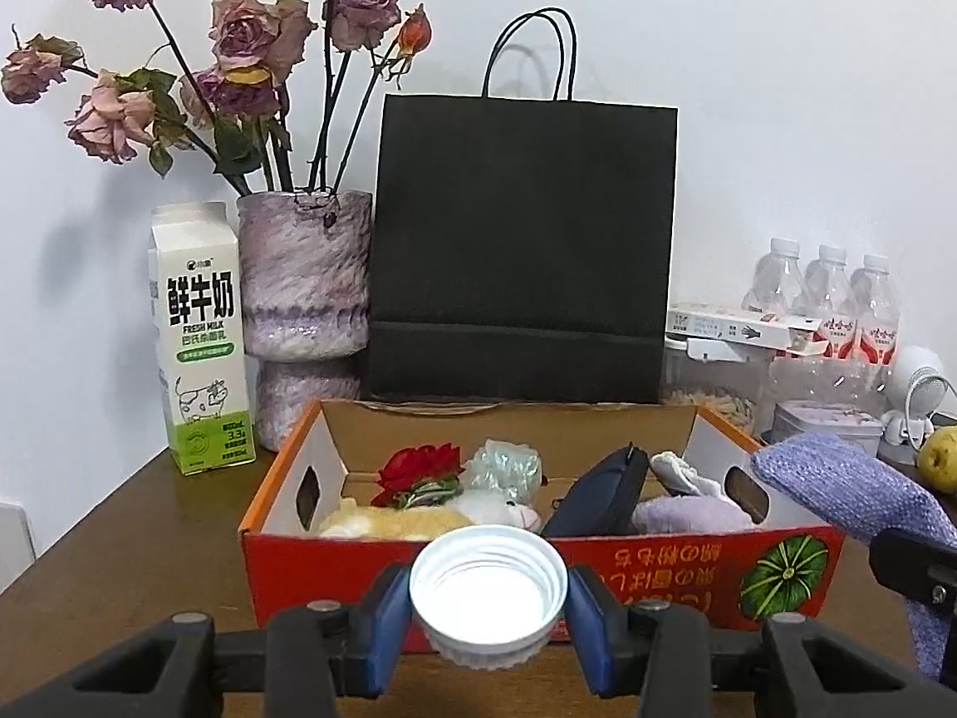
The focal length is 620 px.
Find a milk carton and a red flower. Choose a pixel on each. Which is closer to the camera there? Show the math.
Milk carton: at (195, 253), depth ~ 45.0 cm
Red flower: at (412, 467), depth ~ 34.7 cm
Comparison: 34.7 < 45.0
Answer: red flower
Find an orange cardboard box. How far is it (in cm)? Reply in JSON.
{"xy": [740, 579], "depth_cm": 30.4}
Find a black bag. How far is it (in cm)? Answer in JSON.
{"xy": [523, 223], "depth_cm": 49.0}
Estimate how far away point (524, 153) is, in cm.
47.4
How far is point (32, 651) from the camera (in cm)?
25.8
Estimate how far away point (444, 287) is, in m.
0.507
